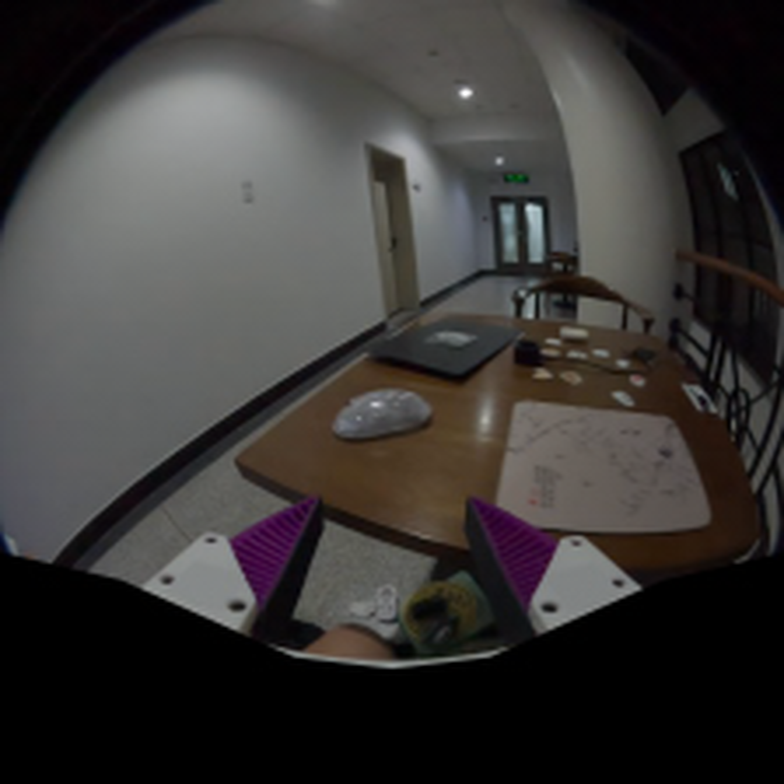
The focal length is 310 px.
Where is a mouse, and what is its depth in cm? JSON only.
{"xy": [383, 414], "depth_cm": 36.4}
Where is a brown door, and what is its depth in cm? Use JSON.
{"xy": [397, 232], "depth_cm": 353.4}
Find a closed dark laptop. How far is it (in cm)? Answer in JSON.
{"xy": [446, 351], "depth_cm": 54.3}
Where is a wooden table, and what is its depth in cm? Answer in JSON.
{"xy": [456, 474], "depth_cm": 28.2}
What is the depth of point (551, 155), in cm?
384.8
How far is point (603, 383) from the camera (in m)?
0.39
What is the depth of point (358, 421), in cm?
36.1
